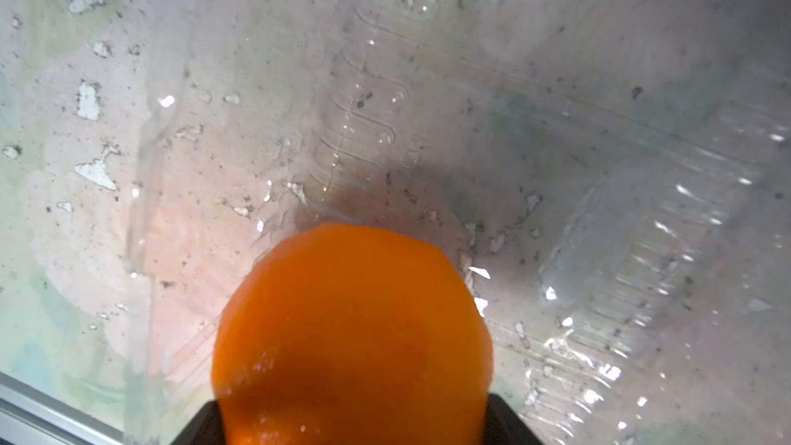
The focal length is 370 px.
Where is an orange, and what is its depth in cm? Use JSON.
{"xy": [353, 345], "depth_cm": 7.9}
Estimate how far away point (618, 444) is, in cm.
13.6
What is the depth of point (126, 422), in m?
0.18
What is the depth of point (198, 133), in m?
0.12
